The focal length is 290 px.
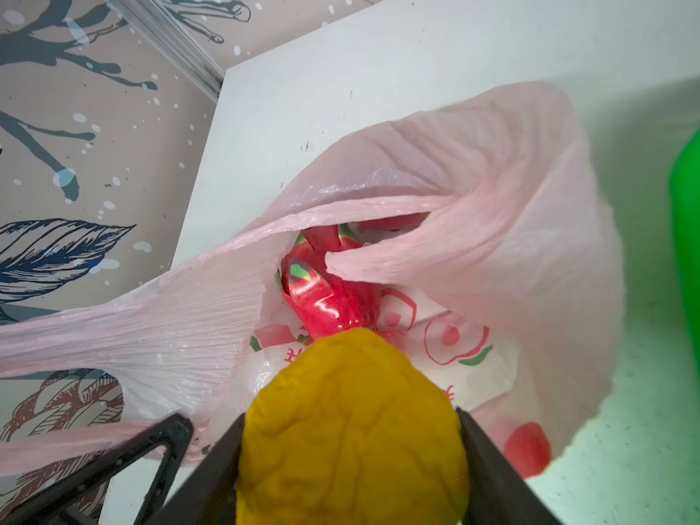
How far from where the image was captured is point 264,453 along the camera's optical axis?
0.07 m

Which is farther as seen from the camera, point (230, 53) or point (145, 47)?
point (230, 53)

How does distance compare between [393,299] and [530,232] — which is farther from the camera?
[393,299]

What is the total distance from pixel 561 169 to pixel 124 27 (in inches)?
26.52

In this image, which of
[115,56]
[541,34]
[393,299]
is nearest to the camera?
[393,299]

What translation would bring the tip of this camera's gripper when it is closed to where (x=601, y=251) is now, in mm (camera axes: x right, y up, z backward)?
(89, 53, -8)

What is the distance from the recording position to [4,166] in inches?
14.73

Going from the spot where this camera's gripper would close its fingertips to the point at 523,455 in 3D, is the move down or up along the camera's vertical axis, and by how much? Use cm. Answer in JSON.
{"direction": "down", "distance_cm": 3.1}

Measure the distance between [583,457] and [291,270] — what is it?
239 mm

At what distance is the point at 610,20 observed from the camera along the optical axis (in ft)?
0.90

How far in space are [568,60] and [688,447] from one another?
0.31m

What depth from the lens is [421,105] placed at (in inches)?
13.55

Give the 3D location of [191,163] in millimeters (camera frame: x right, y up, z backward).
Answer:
(-316, 185, -591)

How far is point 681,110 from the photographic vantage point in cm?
22.9

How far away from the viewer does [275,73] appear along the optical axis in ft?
1.64

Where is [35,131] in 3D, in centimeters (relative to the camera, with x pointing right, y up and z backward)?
(-42.1, 16.4, -39.7)

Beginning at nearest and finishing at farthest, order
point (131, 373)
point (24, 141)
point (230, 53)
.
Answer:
point (131, 373), point (24, 141), point (230, 53)

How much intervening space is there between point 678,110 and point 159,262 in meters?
0.69

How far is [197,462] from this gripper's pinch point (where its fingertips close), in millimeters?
148

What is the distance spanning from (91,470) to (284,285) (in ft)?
0.47

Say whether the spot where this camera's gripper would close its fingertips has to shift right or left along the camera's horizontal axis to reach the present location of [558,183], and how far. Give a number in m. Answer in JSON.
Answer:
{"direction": "right", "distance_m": 0.079}

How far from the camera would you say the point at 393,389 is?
0.08m

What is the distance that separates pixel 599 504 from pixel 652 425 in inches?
2.33

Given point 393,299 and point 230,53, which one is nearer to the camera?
point 393,299

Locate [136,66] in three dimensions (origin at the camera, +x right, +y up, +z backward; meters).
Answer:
(-0.362, 0.312, -0.501)

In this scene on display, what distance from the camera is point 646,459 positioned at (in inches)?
7.38

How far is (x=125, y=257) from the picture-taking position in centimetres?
49.0
